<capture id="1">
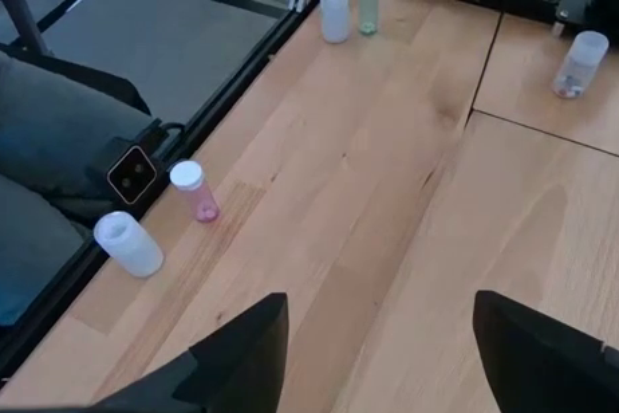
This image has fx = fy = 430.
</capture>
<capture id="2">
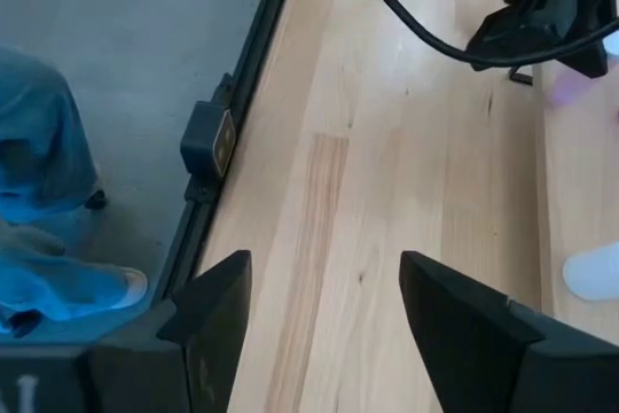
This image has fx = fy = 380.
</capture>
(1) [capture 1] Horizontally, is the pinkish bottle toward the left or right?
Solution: left
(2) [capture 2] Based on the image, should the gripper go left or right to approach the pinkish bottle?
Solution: right
